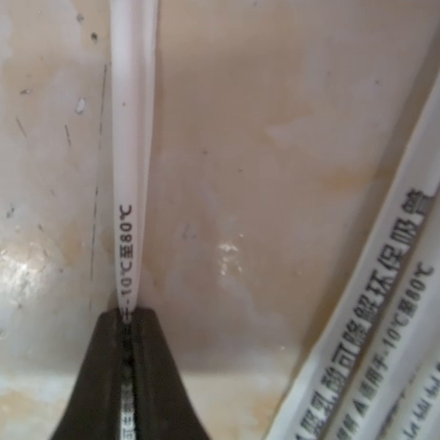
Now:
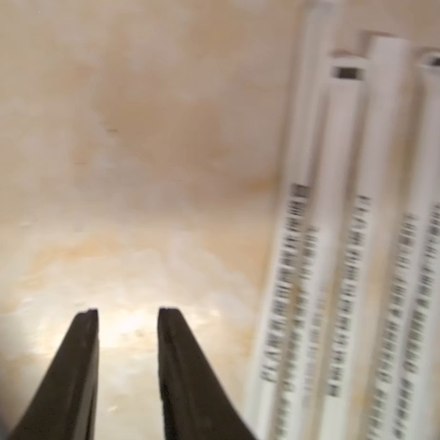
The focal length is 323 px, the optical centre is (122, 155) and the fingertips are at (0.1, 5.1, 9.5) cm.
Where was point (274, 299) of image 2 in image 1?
[328, 367]
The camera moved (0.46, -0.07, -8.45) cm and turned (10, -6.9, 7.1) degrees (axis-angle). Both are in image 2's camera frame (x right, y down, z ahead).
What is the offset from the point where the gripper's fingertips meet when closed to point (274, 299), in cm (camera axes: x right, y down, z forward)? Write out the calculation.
Match in image 1: (328, 367)
Lens distortion: small
Without the rotation = (328, 367) rotated by (-10, 6.9, -7.1) degrees = (462, 450)
Parallax in x = 462 − 274 = 188 px
Pixels from centre = 462 − 122 = 340 px
Depth = (focal length × move right − pixels from centre × move ahead) / parallax = (323 × 0.46 − 340 × (-8.45)) / 188 = (148.58 − (-2873)) / 188 = 3021.58 / 188 = 16.1 cm
Right of the camera ≈ 7.6 cm
Down from the camera ≈ 6.7 cm
From the fingertips = (right, down, depth) − fingertips = (7.6, 6.7, 16.1) − (0.1, 5.1, 9.5) = (7.5, 1.6, 6.6) cm
Would closing now pinch that exact spot? no
